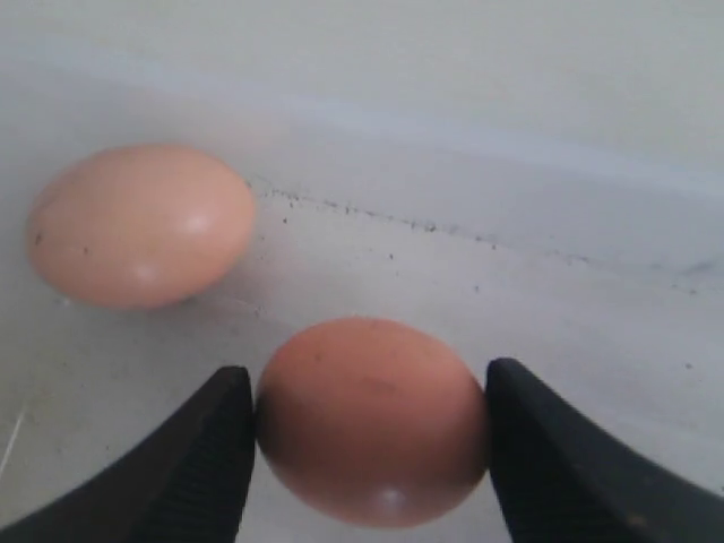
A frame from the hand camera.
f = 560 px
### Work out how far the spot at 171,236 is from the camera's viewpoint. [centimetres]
Close to 12.6cm.

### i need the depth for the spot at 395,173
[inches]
About 6.5in from the camera.

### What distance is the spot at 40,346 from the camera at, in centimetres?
About 16.7cm.

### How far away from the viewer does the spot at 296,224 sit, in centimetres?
16.6cm from the camera.

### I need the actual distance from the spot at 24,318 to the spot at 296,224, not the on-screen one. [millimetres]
My estimate is 87mm.

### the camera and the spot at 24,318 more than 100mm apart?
yes

